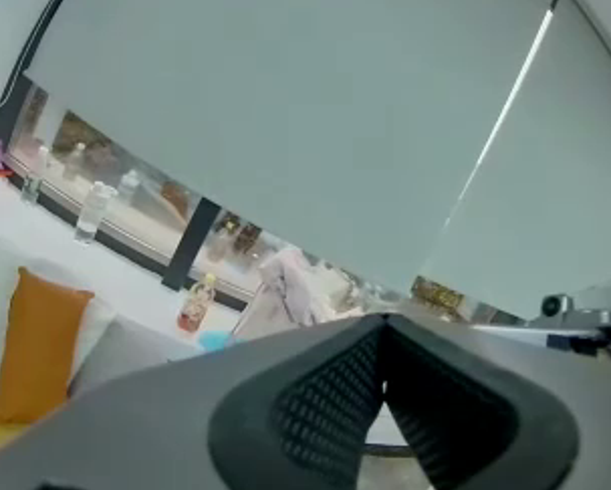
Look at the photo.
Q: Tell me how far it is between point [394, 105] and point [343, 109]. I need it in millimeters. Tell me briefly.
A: About 191 millimeters, straight-line.
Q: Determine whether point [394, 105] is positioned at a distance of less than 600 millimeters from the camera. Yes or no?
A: no
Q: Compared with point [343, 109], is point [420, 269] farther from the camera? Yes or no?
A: yes
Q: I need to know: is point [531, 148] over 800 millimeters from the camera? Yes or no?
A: yes
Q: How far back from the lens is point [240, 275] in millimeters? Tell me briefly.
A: Its depth is about 1411 millimeters.
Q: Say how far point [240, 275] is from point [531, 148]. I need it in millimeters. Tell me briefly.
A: It comes to 1451 millimeters.
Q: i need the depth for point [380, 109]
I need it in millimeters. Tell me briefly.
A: Point [380, 109] sits about 981 millimeters away.
